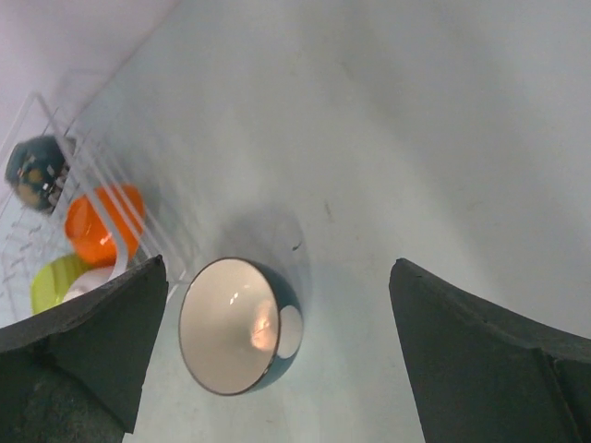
The surface at [14, 261] lies at roughly 74.8 centimeters from the camera.
The actual distance between the surface at [247, 191] and the surface at [107, 264] is close to 19.9 centimeters.
In the real scene, the surface at [14, 261] and the surface at [404, 135] are separated by 77.2 centimeters, point to point.
The nearer to the camera, of the surface at [107, 264] and the surface at [428, 138], is the surface at [428, 138].
The Euclidean distance from the surface at [380, 144] to the surface at [428, 138] measures 4.2 centimeters.
The camera sees the surface at [404, 135] at a depth of 34.2 centimeters.
